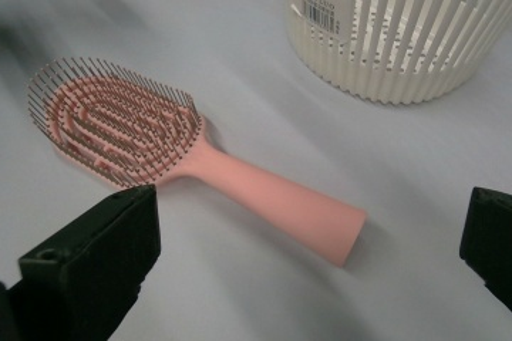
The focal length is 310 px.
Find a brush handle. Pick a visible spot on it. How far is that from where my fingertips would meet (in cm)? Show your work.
Where the fingertips would meet: pixel (302, 188), depth ≈ 11.2 cm
Brush handle: pixel (315, 218), depth ≈ 14.7 cm
Ahead = object depth - fingertip depth = 14.7 - 11.2 = 3.5 cm
Right of the fingertips ≈ 0.9 cm
Down from the fingertips ≈ 1.6 cm
Distance = √(ahead² + right² + down²) = √(3.5² + 0.9² + 1.6²) = 4.0 cm
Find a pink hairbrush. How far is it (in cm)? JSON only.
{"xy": [120, 122], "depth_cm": 20.5}
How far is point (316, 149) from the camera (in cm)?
19.6
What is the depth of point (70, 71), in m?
0.256
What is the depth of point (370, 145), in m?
0.194
